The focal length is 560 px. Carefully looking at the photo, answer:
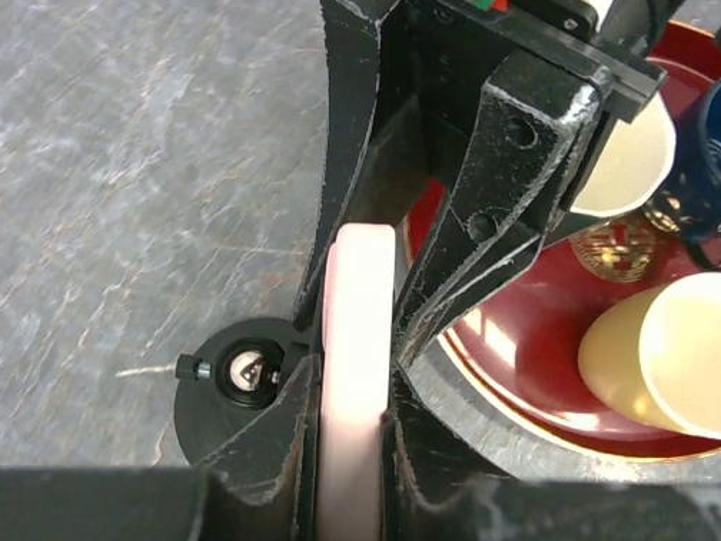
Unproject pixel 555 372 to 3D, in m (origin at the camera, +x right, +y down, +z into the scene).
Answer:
(0.128, 0.067, 0.364)

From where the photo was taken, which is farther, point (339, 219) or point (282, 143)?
point (282, 143)

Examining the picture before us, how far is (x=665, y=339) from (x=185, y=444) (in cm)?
27.7

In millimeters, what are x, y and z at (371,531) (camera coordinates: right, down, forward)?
(2, 44, 93)

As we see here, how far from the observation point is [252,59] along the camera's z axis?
15.95 inches

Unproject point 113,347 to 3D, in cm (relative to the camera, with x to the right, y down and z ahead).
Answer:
(-16.2, 5.0, 36.3)

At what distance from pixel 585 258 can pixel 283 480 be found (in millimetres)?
353

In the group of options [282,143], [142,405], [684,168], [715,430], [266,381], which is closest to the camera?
[266,381]

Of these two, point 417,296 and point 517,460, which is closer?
point 417,296

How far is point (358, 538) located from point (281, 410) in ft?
0.086

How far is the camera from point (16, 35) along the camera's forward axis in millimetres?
402

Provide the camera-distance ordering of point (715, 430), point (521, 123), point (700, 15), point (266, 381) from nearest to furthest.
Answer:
point (521, 123) → point (266, 381) → point (715, 430) → point (700, 15)

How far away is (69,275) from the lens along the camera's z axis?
14.58 inches

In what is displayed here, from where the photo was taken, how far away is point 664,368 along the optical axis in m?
0.269

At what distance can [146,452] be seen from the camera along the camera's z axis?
0.351 meters

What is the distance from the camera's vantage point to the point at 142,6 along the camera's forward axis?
0.410 meters

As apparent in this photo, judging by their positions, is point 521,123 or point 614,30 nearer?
point 521,123

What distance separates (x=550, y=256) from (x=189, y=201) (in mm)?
248

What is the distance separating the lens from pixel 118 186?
38.3cm

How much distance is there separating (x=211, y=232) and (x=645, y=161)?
0.264 m

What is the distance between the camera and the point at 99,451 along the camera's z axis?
350mm

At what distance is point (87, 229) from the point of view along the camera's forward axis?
0.377 m

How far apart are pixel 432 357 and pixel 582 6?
0.271 metres
